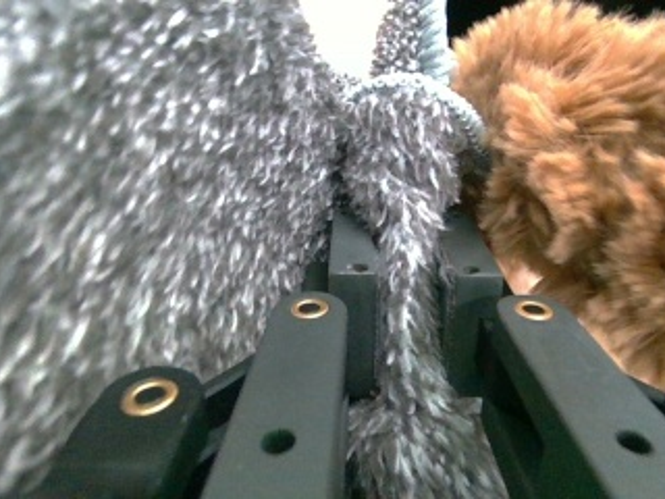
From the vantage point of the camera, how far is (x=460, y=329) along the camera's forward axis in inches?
3.29

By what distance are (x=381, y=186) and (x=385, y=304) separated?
0.027 meters

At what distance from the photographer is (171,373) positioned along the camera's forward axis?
0.220 feet

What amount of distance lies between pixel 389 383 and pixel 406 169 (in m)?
0.046

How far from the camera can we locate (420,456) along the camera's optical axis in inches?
3.16

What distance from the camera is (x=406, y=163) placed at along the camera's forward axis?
9.9 cm

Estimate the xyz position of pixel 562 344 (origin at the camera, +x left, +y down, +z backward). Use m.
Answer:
(-0.035, 0.014, -0.066)

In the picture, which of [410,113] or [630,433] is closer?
[630,433]

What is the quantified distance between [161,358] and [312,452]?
0.053 metres

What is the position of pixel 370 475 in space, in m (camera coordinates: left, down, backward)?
(-0.007, 0.042, -0.083)

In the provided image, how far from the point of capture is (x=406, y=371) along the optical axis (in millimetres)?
85

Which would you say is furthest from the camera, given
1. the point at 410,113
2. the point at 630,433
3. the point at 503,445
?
the point at 410,113

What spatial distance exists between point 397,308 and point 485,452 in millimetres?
31

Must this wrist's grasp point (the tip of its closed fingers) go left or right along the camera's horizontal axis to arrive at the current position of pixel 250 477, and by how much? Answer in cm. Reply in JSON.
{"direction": "left", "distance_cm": 2.2}

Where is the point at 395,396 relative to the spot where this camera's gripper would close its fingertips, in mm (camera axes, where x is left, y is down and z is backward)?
(1, 32, 23)

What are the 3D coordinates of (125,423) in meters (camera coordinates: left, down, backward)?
(0.026, 0.022, -0.058)

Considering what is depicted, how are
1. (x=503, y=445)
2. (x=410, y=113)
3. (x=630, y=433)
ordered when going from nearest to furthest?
(x=630, y=433) < (x=503, y=445) < (x=410, y=113)

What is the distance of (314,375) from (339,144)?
6.9 cm

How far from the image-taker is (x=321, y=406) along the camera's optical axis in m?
0.056

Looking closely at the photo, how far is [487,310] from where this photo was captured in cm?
8.3

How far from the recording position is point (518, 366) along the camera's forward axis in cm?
6.5

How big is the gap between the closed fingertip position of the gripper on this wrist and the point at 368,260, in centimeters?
2.0

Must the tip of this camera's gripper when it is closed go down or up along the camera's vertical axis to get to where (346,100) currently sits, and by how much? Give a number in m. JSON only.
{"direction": "up", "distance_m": 0.032}

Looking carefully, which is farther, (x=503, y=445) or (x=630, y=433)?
(x=503, y=445)

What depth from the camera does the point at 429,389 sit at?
84mm

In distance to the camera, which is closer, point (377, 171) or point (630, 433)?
point (630, 433)

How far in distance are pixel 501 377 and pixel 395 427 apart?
0.85 inches
